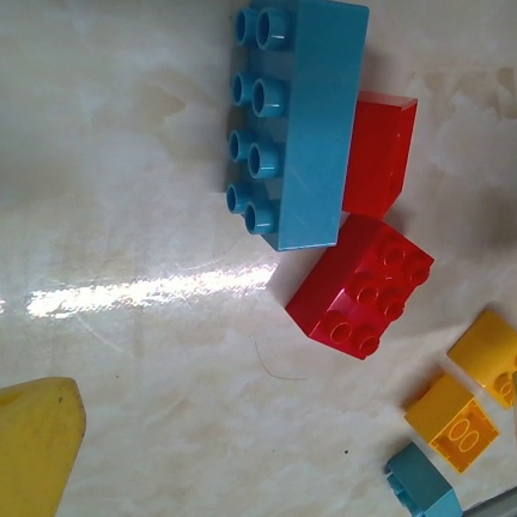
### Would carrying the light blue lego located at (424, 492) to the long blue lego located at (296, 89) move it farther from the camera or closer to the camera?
Closer.

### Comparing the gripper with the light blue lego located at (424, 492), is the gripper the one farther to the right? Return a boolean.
False

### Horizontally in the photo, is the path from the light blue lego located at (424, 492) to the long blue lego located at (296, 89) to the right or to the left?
Left.

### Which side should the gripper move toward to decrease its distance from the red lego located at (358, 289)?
Right.

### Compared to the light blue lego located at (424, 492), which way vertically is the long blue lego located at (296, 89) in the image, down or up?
Up.

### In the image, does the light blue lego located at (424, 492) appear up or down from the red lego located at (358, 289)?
Down.

